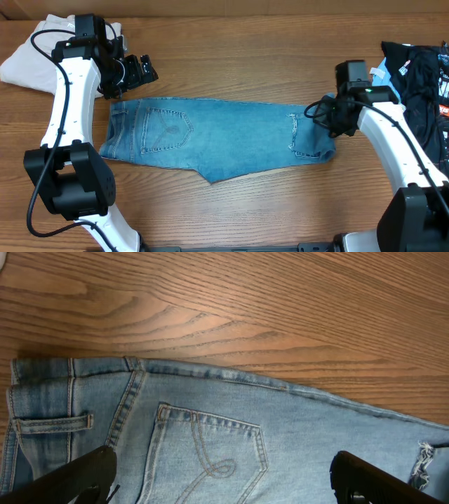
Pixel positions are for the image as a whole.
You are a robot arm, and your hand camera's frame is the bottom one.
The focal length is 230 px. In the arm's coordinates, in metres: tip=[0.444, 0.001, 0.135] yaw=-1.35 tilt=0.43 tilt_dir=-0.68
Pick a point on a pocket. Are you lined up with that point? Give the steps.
Pocket: at (211, 455)
Where the gripper would land: (177, 387)
Offset right in the picture ≈ 0.033 m
Offset up in the picture ≈ -0.076 m
Picture right, in the arm's axes = (cos(yaw), sin(yaw)) = (cos(-1.35), sin(-1.35)) = (0.219, -0.976)
Picture up, in the arm's axes = (-sin(yaw), cos(yaw)) = (0.976, 0.219)
Move = offset right × picture right + offset up × picture up = 0.033 × (0.219, -0.976) + (-0.076) × (0.976, 0.219) = (-0.067, -0.049) m
Target = tip + move = (0.444, 0.001) + (-0.067, -0.049) = (0.377, -0.048) m
Length of the move = √((-0.067)² + (-0.049)²) = 0.083 m
Lined up (within 0.02 m)? 0.083 ≥ 0.02, so no
